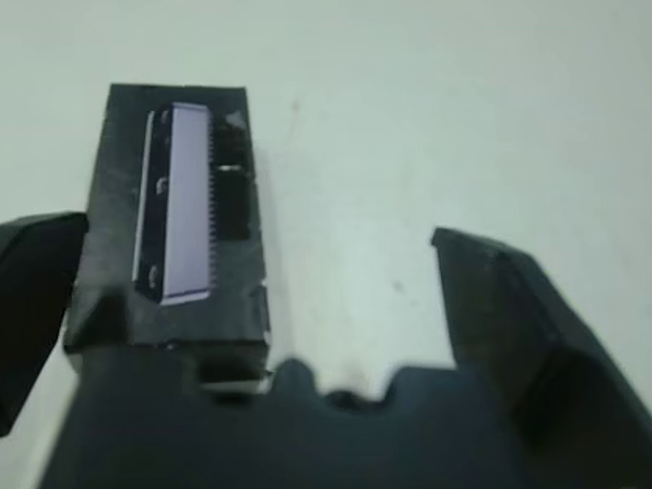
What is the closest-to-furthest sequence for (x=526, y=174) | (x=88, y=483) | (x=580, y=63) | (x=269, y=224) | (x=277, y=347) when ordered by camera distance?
(x=88, y=483)
(x=277, y=347)
(x=269, y=224)
(x=526, y=174)
(x=580, y=63)

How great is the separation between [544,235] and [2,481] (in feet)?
0.69

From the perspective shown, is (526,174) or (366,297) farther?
(526,174)

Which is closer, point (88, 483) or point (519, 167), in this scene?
point (88, 483)

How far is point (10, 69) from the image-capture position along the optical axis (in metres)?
0.21

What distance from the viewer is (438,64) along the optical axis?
0.912 ft

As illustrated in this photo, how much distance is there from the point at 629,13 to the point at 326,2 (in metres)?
0.22

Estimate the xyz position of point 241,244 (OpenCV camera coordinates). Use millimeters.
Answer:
(-25, 0, 133)

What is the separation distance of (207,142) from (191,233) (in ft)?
0.14

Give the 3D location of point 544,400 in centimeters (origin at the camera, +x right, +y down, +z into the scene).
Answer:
(3.5, 2.5, 7.8)

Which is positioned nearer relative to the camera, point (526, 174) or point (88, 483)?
point (88, 483)

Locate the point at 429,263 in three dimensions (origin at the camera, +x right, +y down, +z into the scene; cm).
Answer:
(3.9, 0.7, 18.4)

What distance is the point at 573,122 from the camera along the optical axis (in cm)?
26.1

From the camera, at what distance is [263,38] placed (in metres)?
0.27

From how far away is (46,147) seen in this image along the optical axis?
0.607 feet

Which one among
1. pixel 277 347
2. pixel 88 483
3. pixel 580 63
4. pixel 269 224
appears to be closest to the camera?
pixel 88 483

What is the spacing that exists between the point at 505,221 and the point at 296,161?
92 millimetres

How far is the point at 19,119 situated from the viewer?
0.633 feet

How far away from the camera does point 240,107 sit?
0.569ft

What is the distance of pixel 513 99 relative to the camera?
0.27 metres

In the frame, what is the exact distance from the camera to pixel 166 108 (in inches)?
6.53

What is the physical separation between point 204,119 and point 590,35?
0.931 feet

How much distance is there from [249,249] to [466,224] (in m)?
0.10
